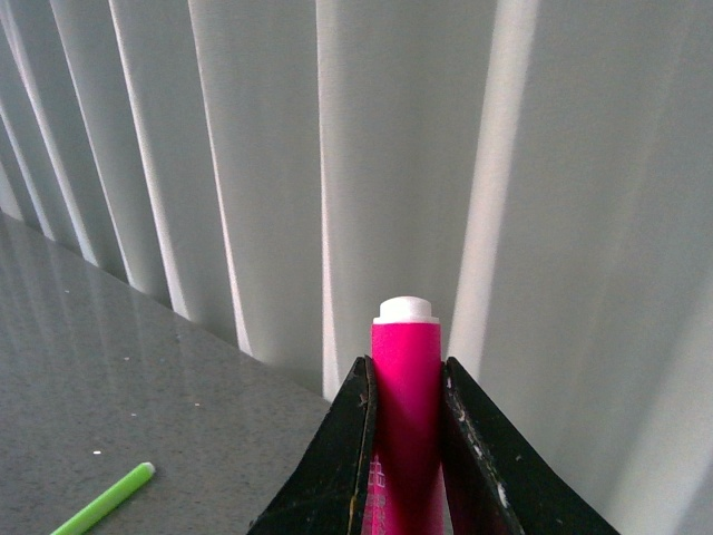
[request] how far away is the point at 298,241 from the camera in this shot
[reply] 48.8 centimetres.
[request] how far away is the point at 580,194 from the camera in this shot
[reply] 28.5 centimetres.
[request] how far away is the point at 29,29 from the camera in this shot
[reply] 65.2 centimetres.
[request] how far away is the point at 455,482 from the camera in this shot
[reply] 7.2 centimetres.
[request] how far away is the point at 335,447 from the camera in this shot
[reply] 7.0 centimetres.
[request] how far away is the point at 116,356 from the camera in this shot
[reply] 60.1 centimetres.
